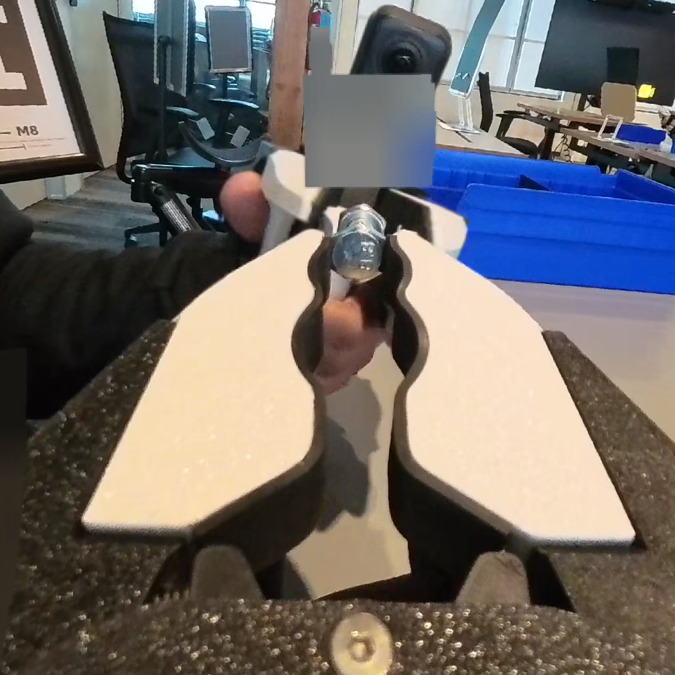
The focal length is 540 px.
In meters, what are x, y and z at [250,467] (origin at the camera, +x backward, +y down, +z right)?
(-0.072, 0.016, -0.011)

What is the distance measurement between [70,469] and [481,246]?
51.9cm

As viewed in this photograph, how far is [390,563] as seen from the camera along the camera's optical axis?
0.820 feet

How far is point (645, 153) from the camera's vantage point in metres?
2.927

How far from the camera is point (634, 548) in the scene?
0.207 ft

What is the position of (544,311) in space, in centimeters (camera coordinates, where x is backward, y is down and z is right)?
(-50.9, -2.8, 19.9)

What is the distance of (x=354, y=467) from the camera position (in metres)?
0.299

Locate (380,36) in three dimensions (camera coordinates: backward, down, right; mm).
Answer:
(-250, -150, 21)

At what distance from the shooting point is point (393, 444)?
0.076m

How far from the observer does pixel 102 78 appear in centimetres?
346.3

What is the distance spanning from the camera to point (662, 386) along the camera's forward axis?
0.408 meters

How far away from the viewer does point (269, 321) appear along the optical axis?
3.69 inches

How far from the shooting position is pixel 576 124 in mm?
4201
